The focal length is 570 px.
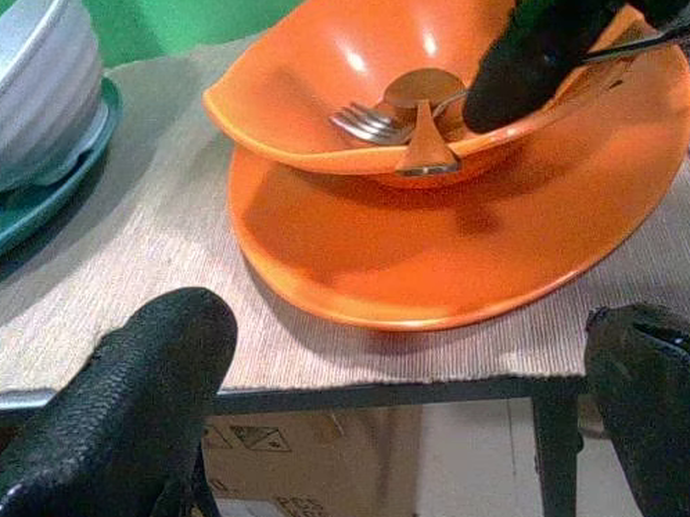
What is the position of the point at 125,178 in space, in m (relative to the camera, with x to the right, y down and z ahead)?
(-0.127, -0.046, 0.327)

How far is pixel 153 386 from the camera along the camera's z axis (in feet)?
0.228

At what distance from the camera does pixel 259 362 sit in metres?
0.208

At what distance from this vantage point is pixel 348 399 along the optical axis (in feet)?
0.652

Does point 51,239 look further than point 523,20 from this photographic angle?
Yes

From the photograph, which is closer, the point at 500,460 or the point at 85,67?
the point at 85,67

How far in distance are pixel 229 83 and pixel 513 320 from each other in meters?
0.155

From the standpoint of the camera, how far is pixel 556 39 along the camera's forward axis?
0.159 m

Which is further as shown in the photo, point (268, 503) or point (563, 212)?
point (268, 503)

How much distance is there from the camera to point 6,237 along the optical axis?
261 mm

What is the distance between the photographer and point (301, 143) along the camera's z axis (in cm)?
24.1

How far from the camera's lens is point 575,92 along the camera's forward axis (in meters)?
0.173

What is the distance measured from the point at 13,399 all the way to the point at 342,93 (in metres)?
0.205

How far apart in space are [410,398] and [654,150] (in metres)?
0.132

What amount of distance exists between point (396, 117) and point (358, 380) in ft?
0.449

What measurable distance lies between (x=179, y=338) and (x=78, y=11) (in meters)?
0.280

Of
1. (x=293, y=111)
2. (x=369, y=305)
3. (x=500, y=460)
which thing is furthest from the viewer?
(x=500, y=460)

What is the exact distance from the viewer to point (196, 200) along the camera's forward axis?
0.951 ft

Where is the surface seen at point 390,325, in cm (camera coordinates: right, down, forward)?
(1.5, 2.2, 18.5)

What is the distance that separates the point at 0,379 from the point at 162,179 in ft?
0.423

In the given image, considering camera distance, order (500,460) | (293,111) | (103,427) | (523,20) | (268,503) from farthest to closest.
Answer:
(500,460), (268,503), (293,111), (523,20), (103,427)

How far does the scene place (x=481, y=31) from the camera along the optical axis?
0.942ft

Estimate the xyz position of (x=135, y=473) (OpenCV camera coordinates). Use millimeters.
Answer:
(-24, 25, 64)
